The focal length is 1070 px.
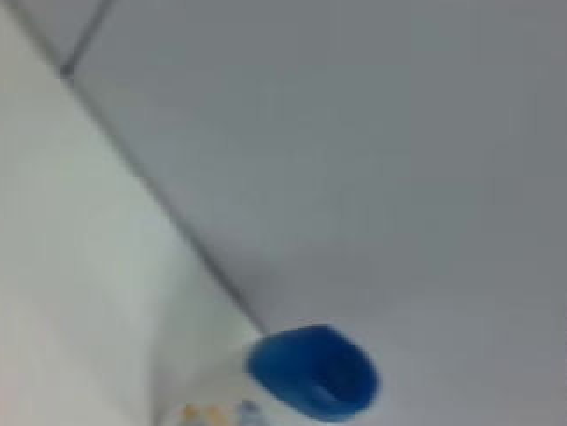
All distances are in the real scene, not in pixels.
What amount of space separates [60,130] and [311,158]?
17.0 cm

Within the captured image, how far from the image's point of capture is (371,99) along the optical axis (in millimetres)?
463

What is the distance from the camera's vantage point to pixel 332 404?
466mm

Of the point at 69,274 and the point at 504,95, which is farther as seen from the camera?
the point at 69,274

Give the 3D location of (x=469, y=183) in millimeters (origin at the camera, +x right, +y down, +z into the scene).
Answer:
(78, -13, 448)

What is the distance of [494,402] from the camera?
0.51 m

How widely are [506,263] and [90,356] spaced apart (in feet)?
0.74

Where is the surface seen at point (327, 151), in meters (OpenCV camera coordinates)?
(0.021, -0.029, 0.500)

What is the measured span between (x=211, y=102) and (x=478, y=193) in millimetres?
159

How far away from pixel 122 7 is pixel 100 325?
0.17 meters

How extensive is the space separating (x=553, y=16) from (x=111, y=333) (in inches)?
11.83

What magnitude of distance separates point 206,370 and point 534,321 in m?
0.20

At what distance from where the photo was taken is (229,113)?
537mm

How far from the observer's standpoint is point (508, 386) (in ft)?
1.63

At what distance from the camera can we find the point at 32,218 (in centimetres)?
57.6

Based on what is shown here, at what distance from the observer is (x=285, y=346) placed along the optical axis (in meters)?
0.48

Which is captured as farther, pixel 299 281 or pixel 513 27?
pixel 299 281

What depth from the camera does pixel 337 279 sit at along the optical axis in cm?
54.2

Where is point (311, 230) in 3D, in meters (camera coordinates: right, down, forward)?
(0.014, 0.009, 0.538)

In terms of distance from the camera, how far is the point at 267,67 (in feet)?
1.64
